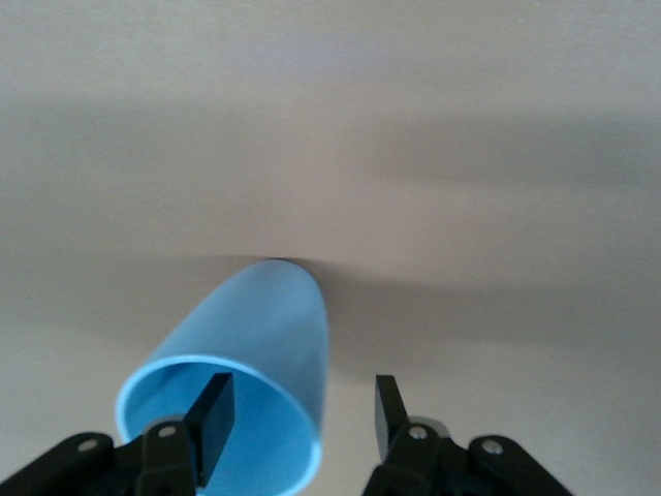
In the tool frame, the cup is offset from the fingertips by 18mm to the left, 30mm up and 6mm back.
